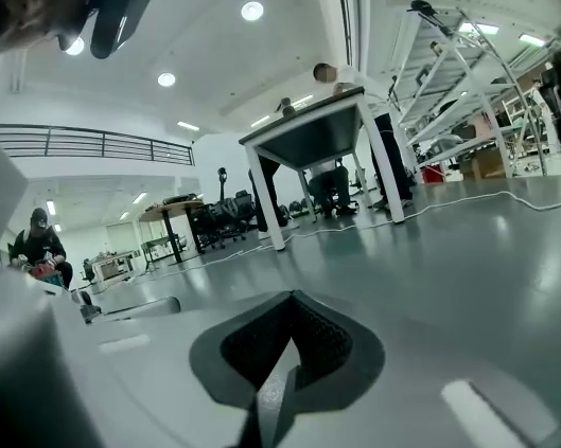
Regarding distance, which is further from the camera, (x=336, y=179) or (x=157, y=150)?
(x=157, y=150)

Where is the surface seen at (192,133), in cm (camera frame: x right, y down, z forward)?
(-441.8, -435.8, 678.2)

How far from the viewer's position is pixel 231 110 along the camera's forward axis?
6.569 metres

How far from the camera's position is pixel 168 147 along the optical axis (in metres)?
4.458

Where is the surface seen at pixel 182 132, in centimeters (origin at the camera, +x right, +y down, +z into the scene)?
(-476.1, -427.7, 646.1)

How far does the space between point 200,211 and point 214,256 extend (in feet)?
2.976

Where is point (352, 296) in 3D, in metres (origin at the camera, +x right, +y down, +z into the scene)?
(0.166, 0.171, 0.338)

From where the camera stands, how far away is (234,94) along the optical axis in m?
5.615

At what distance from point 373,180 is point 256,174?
5260mm

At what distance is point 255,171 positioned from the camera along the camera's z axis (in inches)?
37.55

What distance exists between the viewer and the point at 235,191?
14.728 ft

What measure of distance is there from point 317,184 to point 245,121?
805.2 cm

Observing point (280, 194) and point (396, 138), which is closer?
point (396, 138)

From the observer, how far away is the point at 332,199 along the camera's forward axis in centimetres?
195.9

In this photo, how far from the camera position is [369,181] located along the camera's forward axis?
4.890 meters

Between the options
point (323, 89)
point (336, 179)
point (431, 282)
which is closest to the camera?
point (431, 282)

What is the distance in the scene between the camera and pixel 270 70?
4724mm

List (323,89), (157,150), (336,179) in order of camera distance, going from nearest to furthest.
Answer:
(336,179) → (157,150) → (323,89)

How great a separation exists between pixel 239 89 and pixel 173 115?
2.974 meters

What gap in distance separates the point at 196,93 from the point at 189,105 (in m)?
0.653

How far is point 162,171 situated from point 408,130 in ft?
19.371

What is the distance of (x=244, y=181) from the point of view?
14.417ft

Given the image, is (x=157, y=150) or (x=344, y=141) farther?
(x=157, y=150)
